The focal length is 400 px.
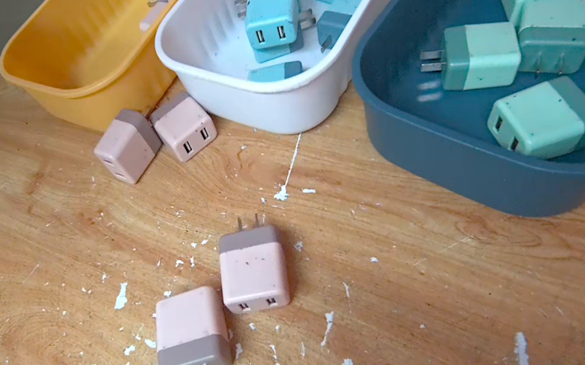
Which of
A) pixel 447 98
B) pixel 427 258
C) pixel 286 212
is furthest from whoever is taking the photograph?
pixel 447 98

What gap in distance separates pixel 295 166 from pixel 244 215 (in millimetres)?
55

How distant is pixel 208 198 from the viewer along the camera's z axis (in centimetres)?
31.6

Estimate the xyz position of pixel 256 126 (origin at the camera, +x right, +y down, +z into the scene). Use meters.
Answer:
(-0.032, -0.042, 0.331)

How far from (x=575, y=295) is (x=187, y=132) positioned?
0.28m

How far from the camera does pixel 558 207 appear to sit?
9.72 inches

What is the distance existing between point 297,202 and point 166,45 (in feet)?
0.55

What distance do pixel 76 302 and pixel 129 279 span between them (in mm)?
46

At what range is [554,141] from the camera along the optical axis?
26.6cm

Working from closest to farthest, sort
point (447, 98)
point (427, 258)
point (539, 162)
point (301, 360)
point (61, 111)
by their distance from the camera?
point (539, 162), point (301, 360), point (427, 258), point (447, 98), point (61, 111)

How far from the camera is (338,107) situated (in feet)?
1.13

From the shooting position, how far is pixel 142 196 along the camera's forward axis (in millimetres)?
328

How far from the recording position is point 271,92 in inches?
11.03

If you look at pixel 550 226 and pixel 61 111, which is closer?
pixel 550 226

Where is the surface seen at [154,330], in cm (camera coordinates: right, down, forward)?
(-9.7, 9.6, 26.2)

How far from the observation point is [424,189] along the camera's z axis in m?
0.29

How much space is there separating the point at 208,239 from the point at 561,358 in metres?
0.22

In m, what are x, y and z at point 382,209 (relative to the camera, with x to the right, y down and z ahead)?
(0.060, 0.018, 0.288)

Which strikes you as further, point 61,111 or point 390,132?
point 61,111

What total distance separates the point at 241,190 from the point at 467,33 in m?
0.20

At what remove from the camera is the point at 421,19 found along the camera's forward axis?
339mm

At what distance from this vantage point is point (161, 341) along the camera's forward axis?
23.0 centimetres

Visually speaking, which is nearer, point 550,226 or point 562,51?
point 550,226
